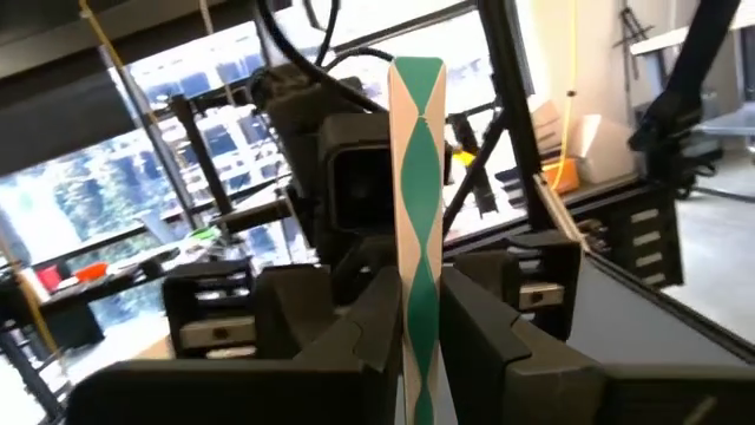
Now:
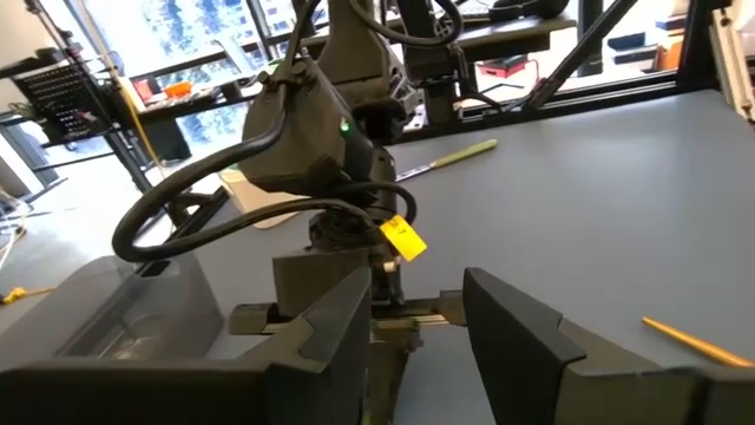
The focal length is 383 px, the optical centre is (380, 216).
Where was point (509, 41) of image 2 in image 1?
hidden
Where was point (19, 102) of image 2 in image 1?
out of view
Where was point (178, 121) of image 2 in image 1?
[91, 304]
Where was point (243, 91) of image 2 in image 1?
[165, 265]
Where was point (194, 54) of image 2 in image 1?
[112, 231]
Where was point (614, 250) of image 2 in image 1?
hidden
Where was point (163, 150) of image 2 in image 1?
[68, 339]
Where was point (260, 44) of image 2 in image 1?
[183, 214]
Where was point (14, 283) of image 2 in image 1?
out of view
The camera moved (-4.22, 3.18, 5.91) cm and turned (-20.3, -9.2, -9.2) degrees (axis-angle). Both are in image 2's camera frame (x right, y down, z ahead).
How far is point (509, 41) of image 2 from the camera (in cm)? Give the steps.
In image 1: hidden, so can't triangulate
Estimated depth ≈ 90.8 cm
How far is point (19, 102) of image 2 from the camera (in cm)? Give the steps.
In image 1: out of view, so can't triangulate
Estimated depth ≈ 213.3 cm
